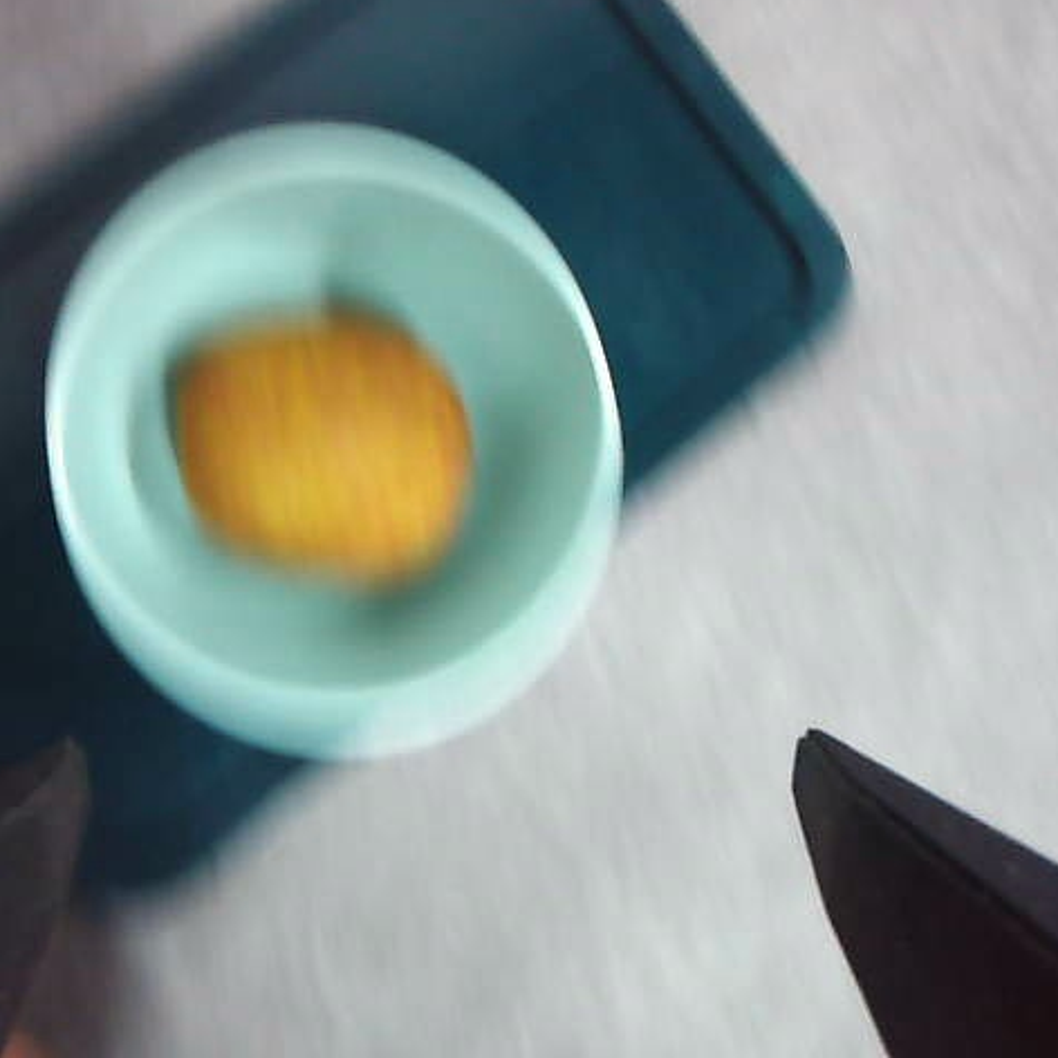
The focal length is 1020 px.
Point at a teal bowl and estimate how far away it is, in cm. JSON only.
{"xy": [290, 216], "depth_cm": 24.0}
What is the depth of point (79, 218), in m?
0.268
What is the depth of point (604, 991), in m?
0.277
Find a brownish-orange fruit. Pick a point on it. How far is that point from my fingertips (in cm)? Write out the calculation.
Where the fingertips would meet: at (453, 765), depth ≈ 12.3 cm
Brownish-orange fruit: at (326, 442), depth ≈ 22.6 cm
Ahead = object depth - fingertip depth = 22.6 - 12.3 = 10.3 cm
Right of the fingertips ≈ -2.7 cm
Down from the fingertips ≈ -4.7 cm
Total distance = sqrt(ahead^2 + right^2 + down^2) = sqrt(10.3^2 + (-2.7)^2 + (-4.7)^2) = 11.6 cm
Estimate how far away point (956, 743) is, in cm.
29.3
